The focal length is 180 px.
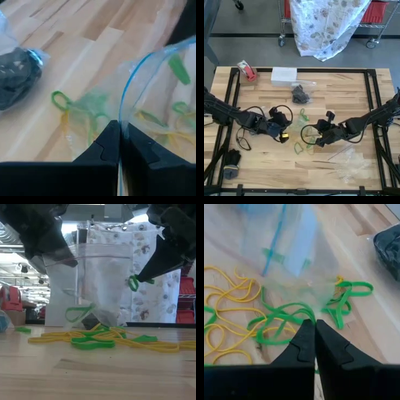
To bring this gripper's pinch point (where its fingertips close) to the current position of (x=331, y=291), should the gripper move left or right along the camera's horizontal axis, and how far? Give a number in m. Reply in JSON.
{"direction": "right", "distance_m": 0.032}

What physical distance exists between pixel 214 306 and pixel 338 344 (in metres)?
0.187

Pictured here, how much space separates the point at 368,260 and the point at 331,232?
3.20 inches

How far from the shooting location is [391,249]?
247 mm

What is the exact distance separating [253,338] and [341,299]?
4.90 inches

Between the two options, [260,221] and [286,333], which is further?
[260,221]

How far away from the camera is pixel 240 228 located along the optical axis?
29.0cm

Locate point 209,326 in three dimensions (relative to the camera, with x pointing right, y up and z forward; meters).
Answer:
(-0.106, -0.028, 0.202)

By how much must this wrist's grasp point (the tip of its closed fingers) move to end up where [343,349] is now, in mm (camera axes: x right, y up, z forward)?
(7, -1, -39)

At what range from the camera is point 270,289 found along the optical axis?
0.781ft

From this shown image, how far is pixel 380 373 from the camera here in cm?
3.8

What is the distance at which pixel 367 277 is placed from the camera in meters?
0.268

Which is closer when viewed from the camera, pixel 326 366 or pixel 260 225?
pixel 326 366

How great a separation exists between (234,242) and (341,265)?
0.556 ft

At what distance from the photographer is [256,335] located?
20.5 cm

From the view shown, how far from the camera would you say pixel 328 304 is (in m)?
0.236

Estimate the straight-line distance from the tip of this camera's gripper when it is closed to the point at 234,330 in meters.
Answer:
0.131

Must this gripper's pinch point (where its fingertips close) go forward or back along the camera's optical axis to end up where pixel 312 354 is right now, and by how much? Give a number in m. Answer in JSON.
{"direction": "back", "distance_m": 0.043}

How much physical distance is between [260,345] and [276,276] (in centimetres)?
9.9

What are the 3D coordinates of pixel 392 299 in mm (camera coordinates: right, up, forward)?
(129, 4, 254)

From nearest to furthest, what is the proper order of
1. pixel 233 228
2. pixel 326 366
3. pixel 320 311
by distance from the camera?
pixel 326 366
pixel 320 311
pixel 233 228

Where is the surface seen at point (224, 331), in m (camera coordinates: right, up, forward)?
(-0.090, -0.034, 0.203)

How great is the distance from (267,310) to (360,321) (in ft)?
0.395

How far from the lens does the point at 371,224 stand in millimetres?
335

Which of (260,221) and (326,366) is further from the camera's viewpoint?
(260,221)

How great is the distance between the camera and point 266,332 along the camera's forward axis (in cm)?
20.8

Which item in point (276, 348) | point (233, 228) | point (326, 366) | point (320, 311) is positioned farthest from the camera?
point (233, 228)
